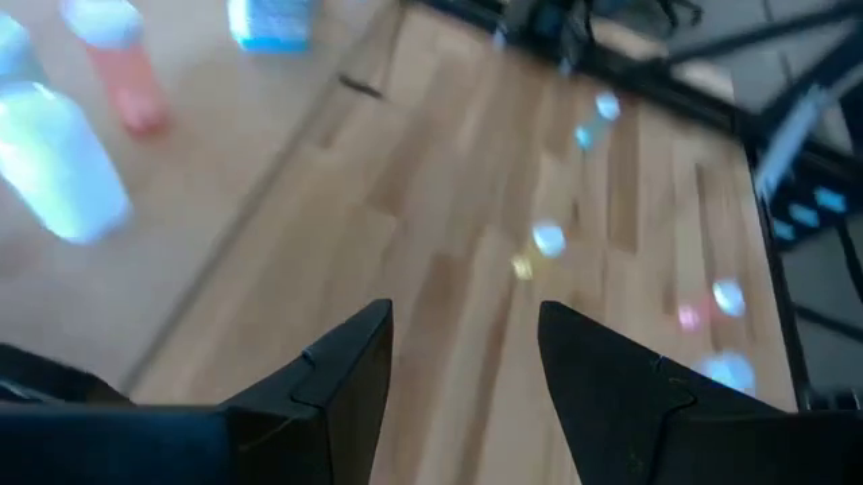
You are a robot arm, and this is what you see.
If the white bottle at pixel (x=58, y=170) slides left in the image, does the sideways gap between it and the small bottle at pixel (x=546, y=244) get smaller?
no
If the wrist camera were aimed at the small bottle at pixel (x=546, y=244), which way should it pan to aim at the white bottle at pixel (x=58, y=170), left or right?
left
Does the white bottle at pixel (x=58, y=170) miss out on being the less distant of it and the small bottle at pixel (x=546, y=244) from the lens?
no
